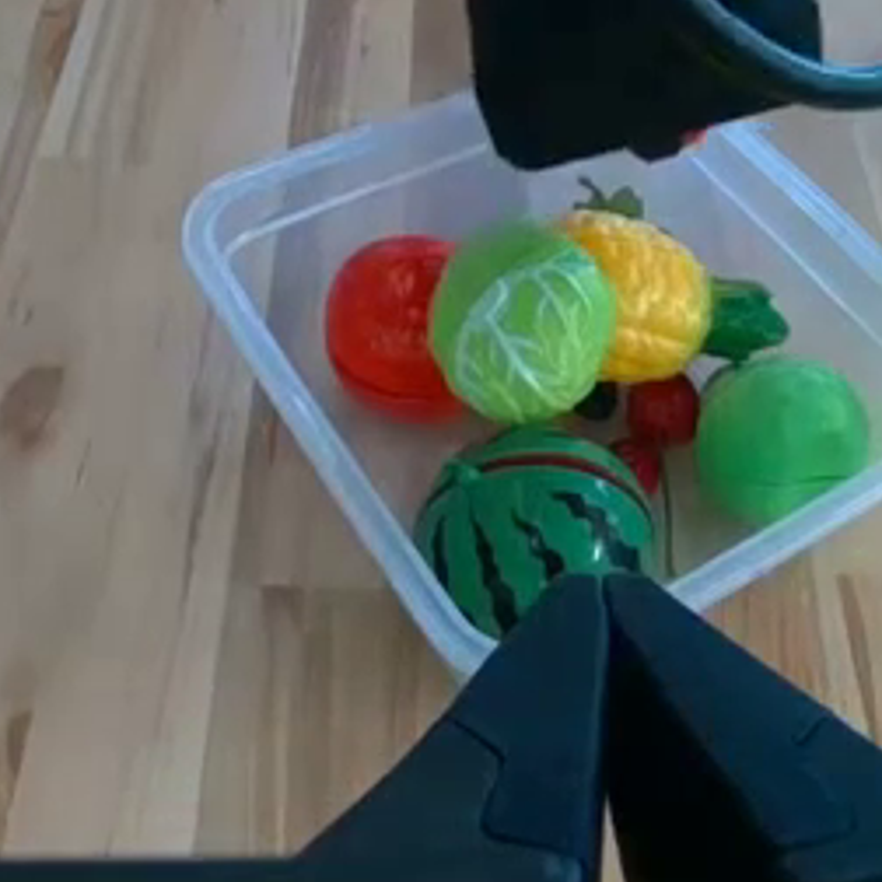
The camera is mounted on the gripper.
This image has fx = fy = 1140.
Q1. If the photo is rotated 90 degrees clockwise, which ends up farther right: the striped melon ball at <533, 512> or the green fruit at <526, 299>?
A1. the green fruit

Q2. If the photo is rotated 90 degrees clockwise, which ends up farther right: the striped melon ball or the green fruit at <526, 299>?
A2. the green fruit

